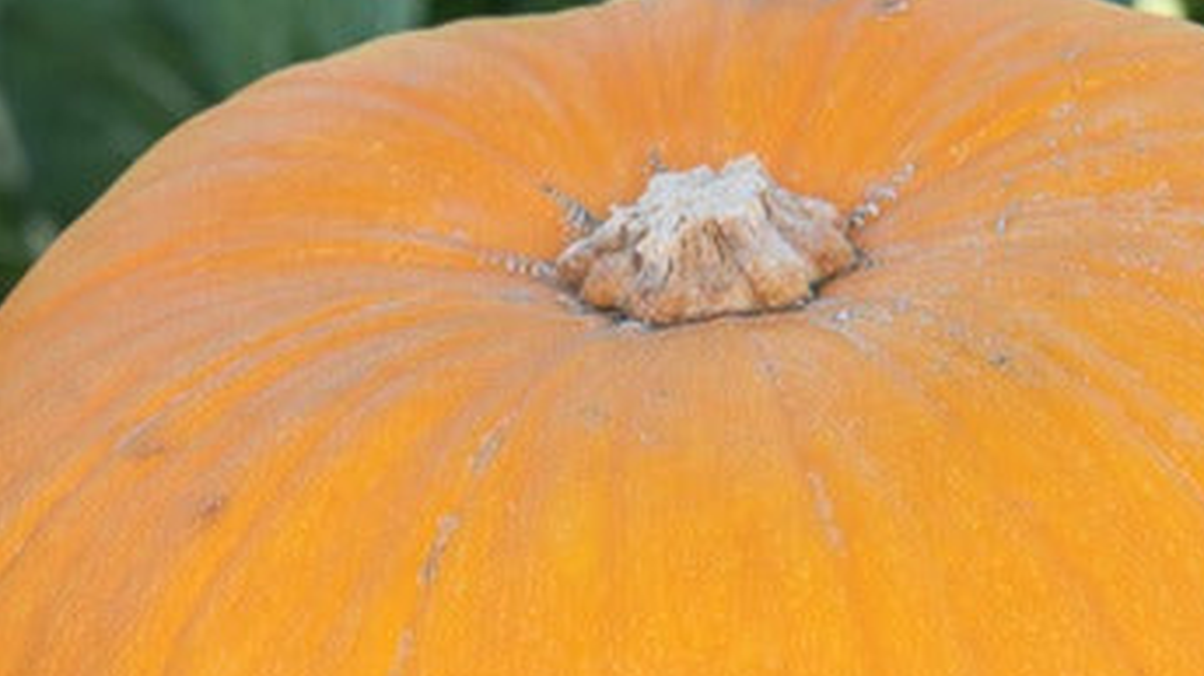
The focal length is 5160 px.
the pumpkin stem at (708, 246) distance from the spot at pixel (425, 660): 9.7 cm
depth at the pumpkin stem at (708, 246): 86.3 cm
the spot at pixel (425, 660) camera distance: 81.4 cm
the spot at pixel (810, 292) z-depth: 86.9 cm
